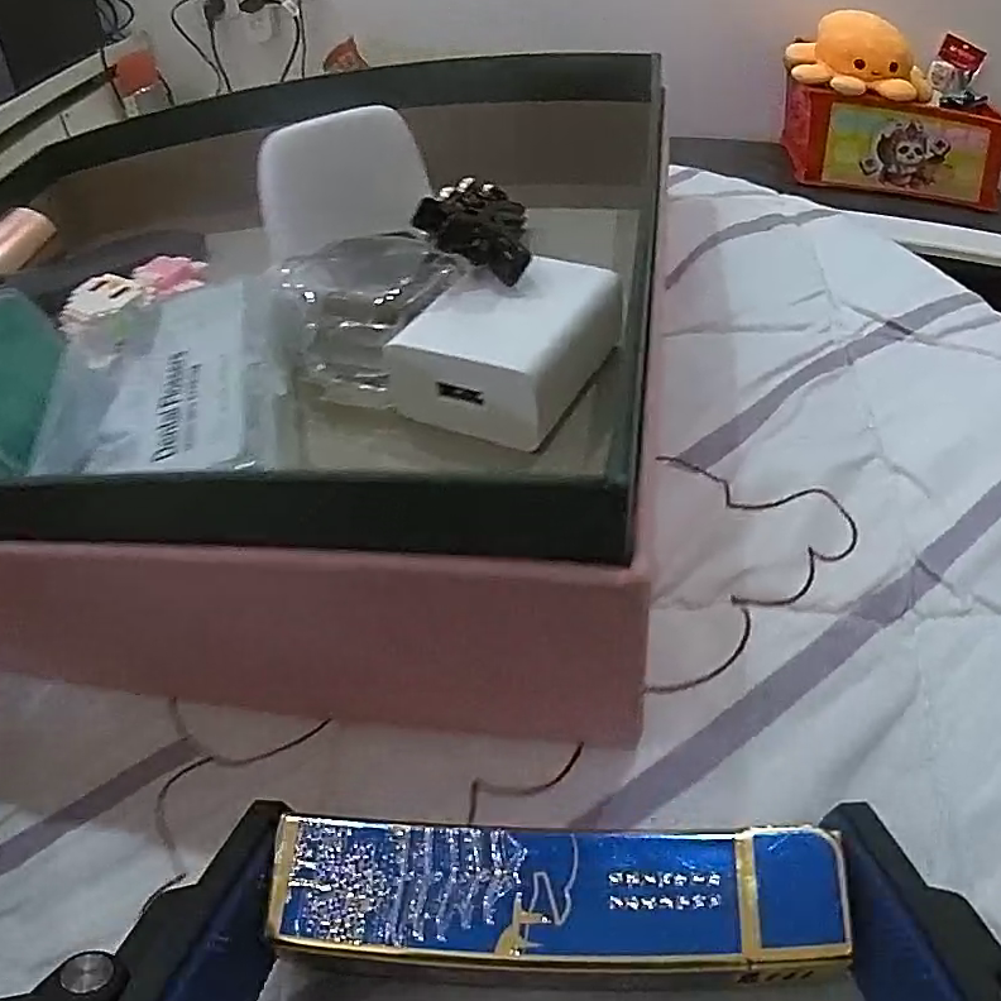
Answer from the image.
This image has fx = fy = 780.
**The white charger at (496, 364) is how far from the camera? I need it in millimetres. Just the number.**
160

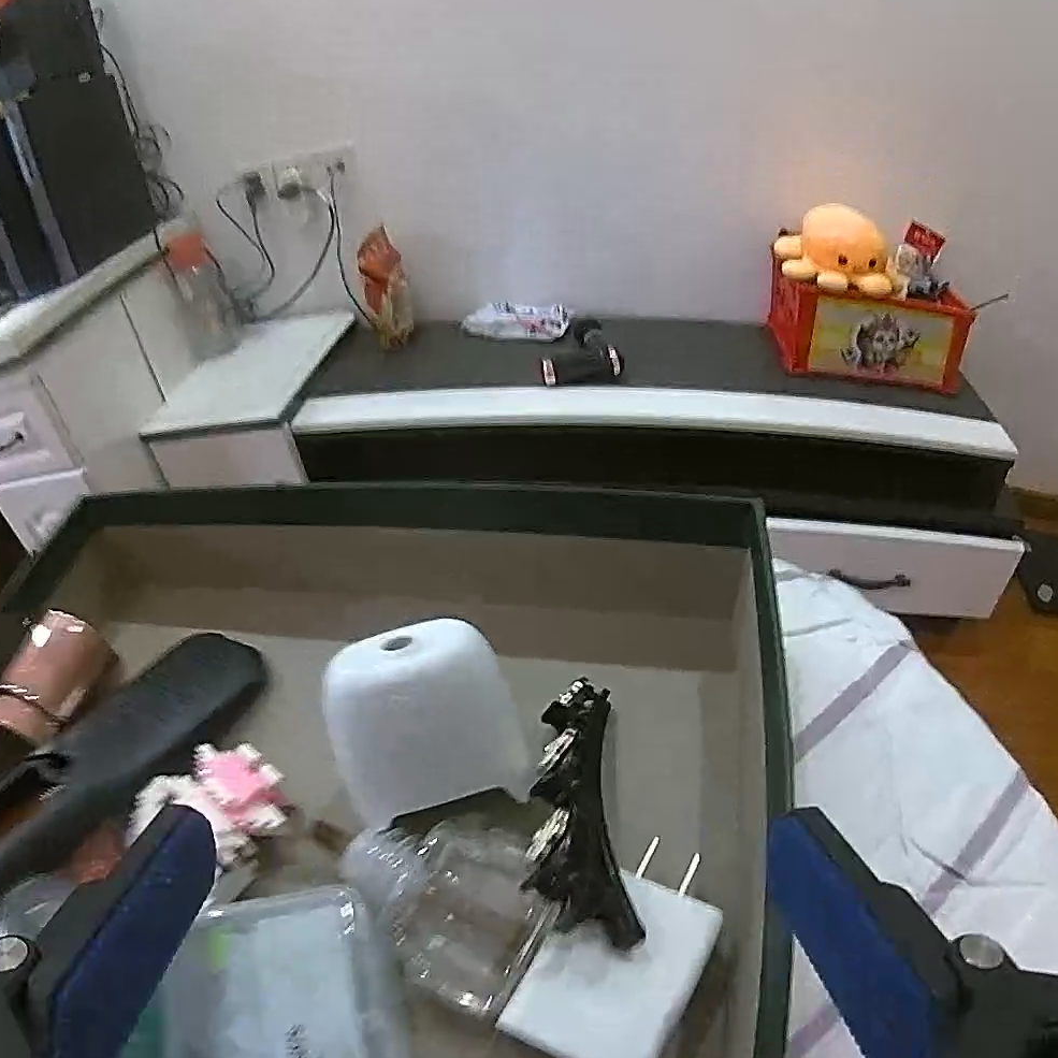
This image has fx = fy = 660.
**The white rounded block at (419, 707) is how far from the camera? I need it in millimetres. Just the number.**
168

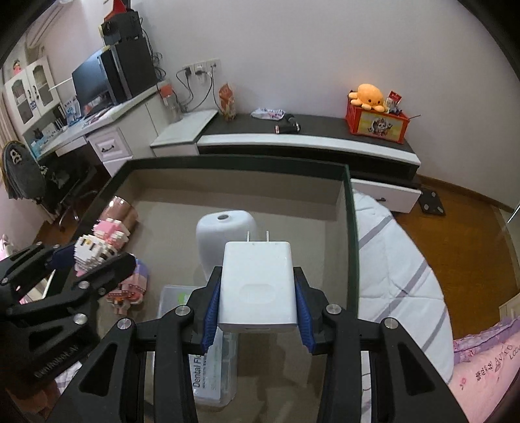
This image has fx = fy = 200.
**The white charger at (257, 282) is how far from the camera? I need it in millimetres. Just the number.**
98

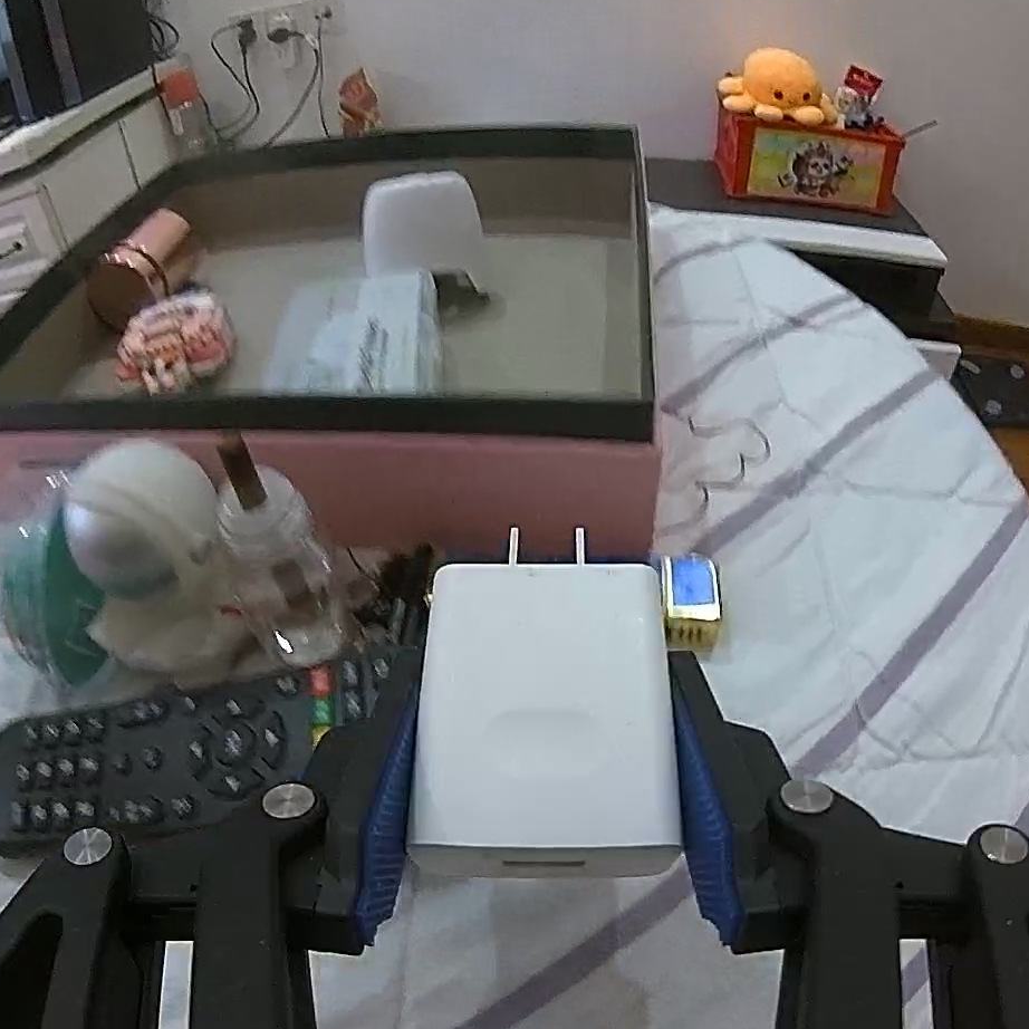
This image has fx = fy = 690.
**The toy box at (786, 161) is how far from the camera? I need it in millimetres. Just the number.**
1065

